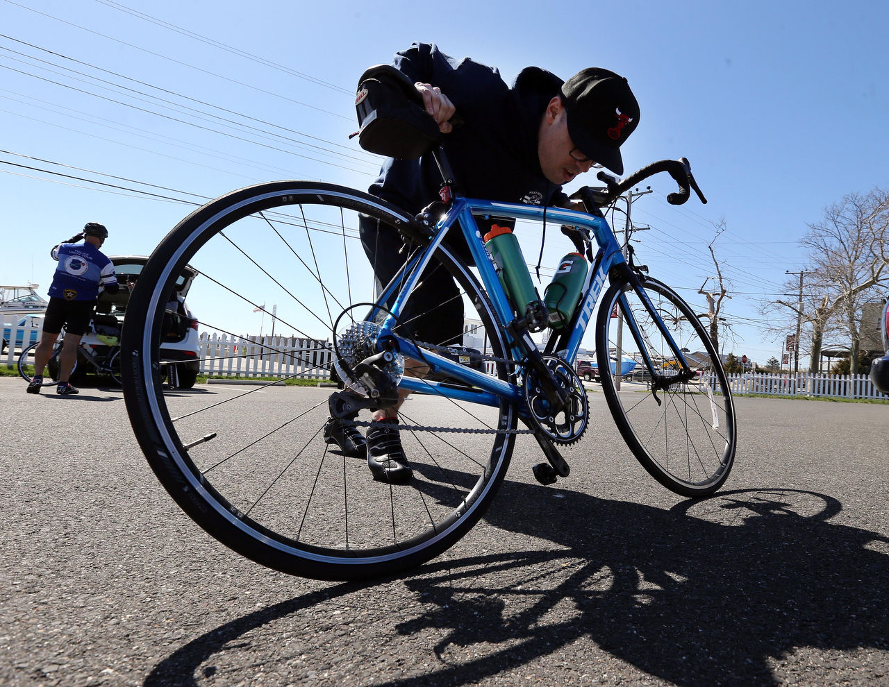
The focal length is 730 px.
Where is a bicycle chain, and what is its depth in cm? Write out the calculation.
Pixel: (446, 428)
Opposite edges: (343, 425), (519, 363)
Apparent size = sqrt((519 - 343)^2 + (425 - 363)^2) = 187 px
Real size: about 33.9 cm
Depth = focal length * real size / apparent size = 730 * 33.9 / 187 = 132.3 cm
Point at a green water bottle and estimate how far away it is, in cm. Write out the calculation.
Pixel: (510, 266)
Opposite edges: (494, 224), (524, 315)
Apparent size = sqrt((524 - 494)^2 + (315 - 224)^2) = 96 px
Real size: about 20.6 cm
Depth = focal length * real size / apparent size = 730 * 20.6 / 96 = 156.6 cm
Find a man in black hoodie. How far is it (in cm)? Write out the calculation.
Pixel: (485, 167)
Opposite edges: (339, 445), (545, 71)
Apparent size = sqrt((545 - 339)^2 + (445 - 71)^2) = 427 px
Real size: about 96.4 cm
Depth = focal length * real size / apparent size = 730 * 96.4 / 427 = 164.8 cm
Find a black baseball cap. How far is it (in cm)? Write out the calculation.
Pixel: (600, 114)
Opposite edges: (590, 66), (615, 173)
Apparent size = sqrt((615 - 590)^2 + (173 - 66)^2) = 110 px
Real size: about 24.0 cm
Depth = focal length * real size / apparent size = 730 * 24.0 / 110 = 159.3 cm
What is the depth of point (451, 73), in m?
1.582
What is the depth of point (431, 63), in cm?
159.5
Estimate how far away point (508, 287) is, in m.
1.567
